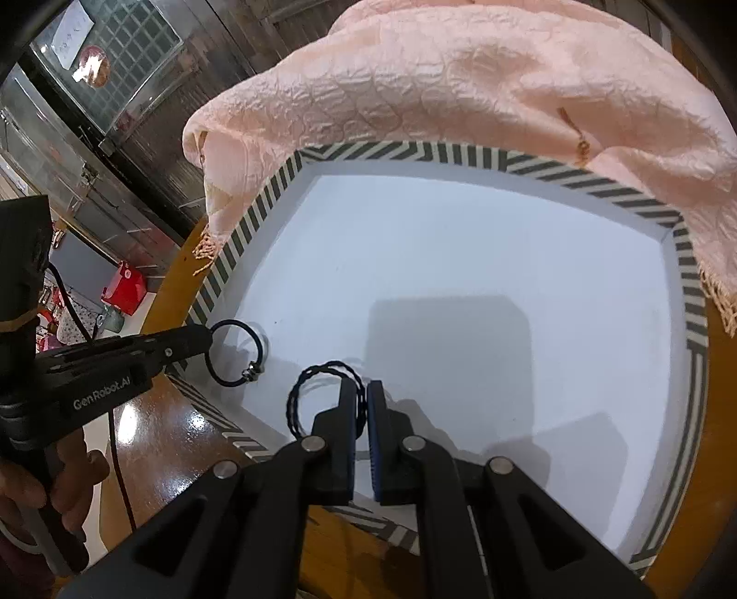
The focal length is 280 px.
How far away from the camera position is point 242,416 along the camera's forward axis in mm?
174

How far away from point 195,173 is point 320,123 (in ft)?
2.759

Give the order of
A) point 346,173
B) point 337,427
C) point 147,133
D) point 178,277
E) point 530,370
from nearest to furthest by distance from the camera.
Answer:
point 337,427, point 530,370, point 346,173, point 178,277, point 147,133

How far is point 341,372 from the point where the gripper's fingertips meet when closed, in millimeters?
34

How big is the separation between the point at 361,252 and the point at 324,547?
19.5 cm

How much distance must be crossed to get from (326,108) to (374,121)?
0.043 meters

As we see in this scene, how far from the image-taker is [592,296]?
0.126 metres

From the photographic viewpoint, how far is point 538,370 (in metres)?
0.125

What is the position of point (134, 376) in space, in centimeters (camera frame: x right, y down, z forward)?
(-9.8, 2.7, 9.4)

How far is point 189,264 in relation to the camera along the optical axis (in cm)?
29.5

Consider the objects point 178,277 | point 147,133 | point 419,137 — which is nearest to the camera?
point 419,137

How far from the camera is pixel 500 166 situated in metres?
0.158

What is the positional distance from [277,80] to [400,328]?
0.237 metres

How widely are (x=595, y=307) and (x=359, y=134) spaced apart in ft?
0.756

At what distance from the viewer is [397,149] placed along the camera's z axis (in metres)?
0.188

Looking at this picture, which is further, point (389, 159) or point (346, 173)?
point (346, 173)

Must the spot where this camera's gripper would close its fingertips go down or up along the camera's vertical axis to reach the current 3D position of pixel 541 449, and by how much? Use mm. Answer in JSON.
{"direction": "down", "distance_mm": 32}

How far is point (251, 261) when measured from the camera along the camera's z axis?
223 mm

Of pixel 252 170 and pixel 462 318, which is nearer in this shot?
pixel 462 318

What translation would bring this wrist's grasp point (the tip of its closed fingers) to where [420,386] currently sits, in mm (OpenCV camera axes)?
(33, 2, 16)

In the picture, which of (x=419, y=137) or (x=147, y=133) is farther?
(x=147, y=133)

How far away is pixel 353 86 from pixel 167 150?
899 millimetres

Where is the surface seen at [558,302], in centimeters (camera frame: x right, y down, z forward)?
(11.8, -0.7, 13.4)

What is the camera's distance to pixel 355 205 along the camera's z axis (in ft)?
0.708

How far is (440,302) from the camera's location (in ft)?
0.526

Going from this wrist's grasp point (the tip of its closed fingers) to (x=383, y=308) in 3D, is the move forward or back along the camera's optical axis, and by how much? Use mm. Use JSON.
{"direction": "forward", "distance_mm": 43}

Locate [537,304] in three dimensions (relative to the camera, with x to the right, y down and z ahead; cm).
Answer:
(10.5, -0.6, 13.9)
